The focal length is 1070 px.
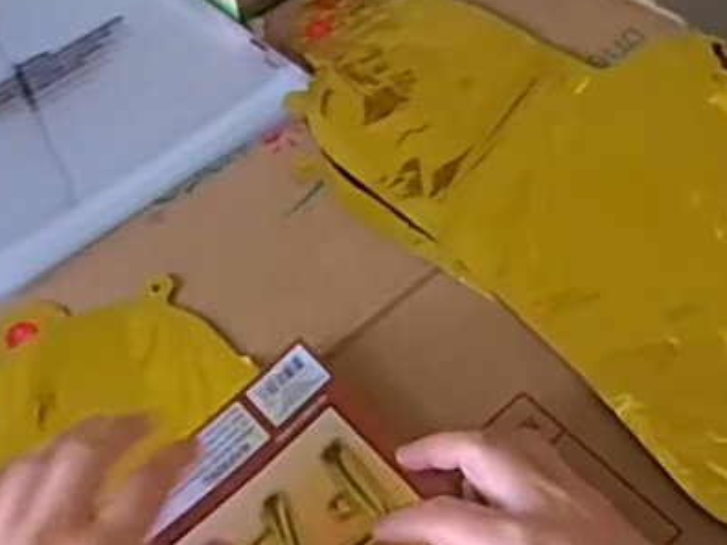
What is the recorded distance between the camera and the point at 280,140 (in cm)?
58.2

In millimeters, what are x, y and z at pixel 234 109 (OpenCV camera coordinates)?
(-71, -91, 596)

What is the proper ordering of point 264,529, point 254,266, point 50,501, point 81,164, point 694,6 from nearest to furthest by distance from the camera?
point 50,501
point 264,529
point 254,266
point 81,164
point 694,6

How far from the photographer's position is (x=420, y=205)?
538 mm

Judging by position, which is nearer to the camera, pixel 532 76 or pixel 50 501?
pixel 50 501

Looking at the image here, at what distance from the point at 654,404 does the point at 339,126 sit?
0.751 ft

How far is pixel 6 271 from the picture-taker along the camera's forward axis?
21.50 inches

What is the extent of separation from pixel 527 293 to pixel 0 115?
324 mm

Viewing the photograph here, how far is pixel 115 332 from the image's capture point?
1.690 ft

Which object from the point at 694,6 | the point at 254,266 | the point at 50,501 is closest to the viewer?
the point at 50,501

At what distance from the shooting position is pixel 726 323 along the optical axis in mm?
488

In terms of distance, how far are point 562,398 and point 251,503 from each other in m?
0.141

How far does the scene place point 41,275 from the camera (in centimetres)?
54.6

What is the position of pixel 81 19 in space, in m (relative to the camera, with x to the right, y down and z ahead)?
(-0.186, -0.168, 0.717)

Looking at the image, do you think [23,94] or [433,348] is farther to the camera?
[23,94]

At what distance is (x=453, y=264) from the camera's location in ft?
1.692

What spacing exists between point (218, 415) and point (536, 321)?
15.0 cm

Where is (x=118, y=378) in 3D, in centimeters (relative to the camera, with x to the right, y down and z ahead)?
(-11.1, 4.8, 49.7)

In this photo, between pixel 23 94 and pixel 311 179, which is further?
pixel 23 94

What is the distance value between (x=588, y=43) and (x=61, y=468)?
37.4cm

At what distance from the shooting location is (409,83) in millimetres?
592

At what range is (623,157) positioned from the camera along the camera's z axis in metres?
0.550

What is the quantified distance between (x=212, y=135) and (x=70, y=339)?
14.0 cm
